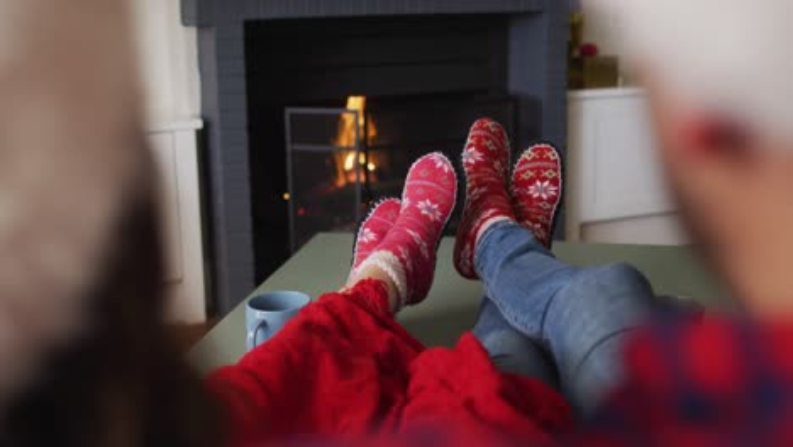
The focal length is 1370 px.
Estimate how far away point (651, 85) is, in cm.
101.8
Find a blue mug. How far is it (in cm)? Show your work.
Position in the image: (271, 314)
Opposite edges: (246, 342), (299, 292)
Apparent span = sqrt((299 - 246)^2 + (342 - 292)^2) = 73 px
True span ≈ 10.2 cm
Depth = focal length * true span / apparent span = 1370 * 10.2 / 73 = 191.4 cm
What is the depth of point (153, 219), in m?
1.02
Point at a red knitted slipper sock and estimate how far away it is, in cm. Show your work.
Position in the image: (483, 190)
Opposite edges: (468, 276), (493, 122)
Apparent span = sqrt((493 - 468)^2 + (276 - 122)^2) = 156 px
True span ≈ 29.9 cm
Depth = focal length * true span / apparent span = 1370 * 29.9 / 156 = 262.6 cm
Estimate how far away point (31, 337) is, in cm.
101.7
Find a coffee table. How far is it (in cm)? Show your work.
Position in the image: (448, 290)
Opposite edges: (188, 356), (702, 270)
Apparent span = sqrt((702 - 188)^2 + (356 - 270)^2) = 521 px
True span ≈ 86.2 cm
Depth = focal length * true span / apparent span = 1370 * 86.2 / 521 = 226.7 cm
